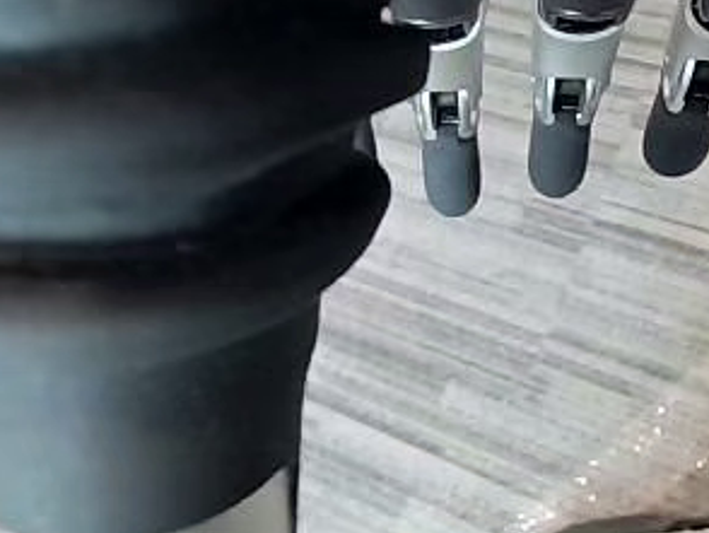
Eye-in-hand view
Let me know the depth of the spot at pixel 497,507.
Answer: Seen from the camera, the spot at pixel 497,507 lies at a depth of 577 mm.
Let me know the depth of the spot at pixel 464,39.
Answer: Seen from the camera, the spot at pixel 464,39 lies at a depth of 130 mm.
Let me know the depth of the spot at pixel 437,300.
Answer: Seen from the camera, the spot at pixel 437,300 lies at a depth of 627 mm.
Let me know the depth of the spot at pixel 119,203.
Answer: Seen from the camera, the spot at pixel 119,203 lies at a depth of 51 mm.
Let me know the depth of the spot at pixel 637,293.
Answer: Seen from the camera, the spot at pixel 637,293 lies at a depth of 562 mm.
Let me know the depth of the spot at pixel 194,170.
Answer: Seen from the camera, the spot at pixel 194,170 lies at a depth of 50 mm.
